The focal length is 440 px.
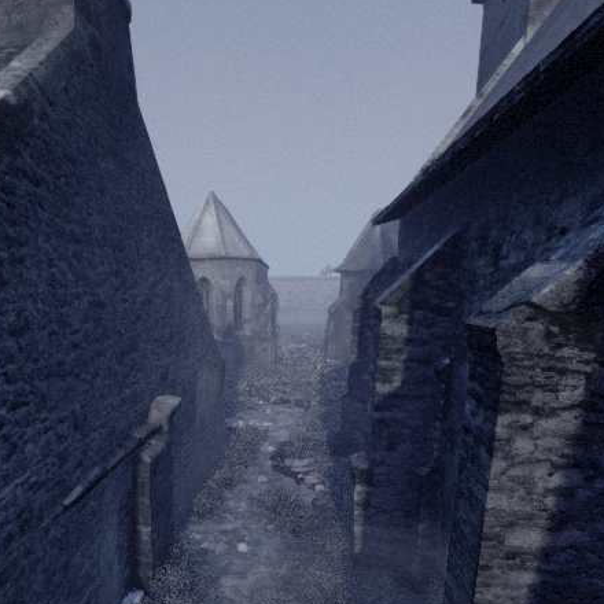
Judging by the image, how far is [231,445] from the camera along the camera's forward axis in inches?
535

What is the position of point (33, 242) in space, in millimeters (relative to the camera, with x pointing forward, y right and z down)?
(4099, -2628, -576)

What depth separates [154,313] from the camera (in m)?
7.78

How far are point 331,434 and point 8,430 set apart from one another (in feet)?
40.3

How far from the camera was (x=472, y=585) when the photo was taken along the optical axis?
132 inches

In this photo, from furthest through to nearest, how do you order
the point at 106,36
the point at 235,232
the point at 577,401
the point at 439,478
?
the point at 235,232 → the point at 439,478 → the point at 106,36 → the point at 577,401

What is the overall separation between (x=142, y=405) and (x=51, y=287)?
3.37 m

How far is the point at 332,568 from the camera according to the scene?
7.50 meters

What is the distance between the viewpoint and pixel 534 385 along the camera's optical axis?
332 cm

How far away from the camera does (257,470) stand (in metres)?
12.5

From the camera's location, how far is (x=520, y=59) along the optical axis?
9903 millimetres

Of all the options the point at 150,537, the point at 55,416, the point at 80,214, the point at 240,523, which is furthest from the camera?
the point at 240,523

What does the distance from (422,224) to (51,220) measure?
299 inches

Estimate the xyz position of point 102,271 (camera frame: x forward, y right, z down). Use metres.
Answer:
(5.79, -2.74, -0.41)

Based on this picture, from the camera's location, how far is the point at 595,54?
4.13m

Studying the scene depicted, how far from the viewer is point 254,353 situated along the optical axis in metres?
29.7

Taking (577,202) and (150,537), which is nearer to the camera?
(577,202)

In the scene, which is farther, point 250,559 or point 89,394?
point 250,559

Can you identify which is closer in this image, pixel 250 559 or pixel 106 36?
pixel 106 36

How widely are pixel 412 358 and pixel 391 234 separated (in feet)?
92.6

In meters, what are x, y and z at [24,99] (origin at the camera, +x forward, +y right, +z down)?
(4.17, -2.67, -1.92)

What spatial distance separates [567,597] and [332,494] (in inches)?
311

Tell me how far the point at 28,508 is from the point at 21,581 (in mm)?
659
